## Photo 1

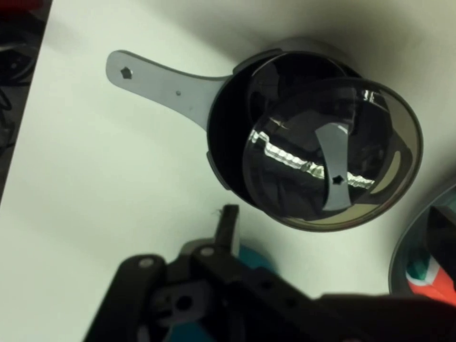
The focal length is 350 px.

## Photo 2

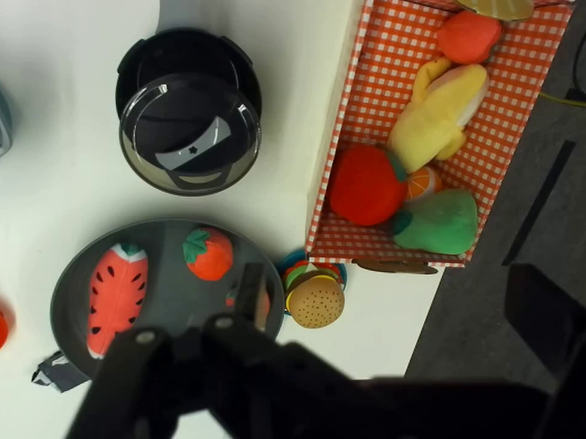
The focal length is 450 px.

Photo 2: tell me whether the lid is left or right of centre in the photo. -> left
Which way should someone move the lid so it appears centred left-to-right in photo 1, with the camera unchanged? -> left
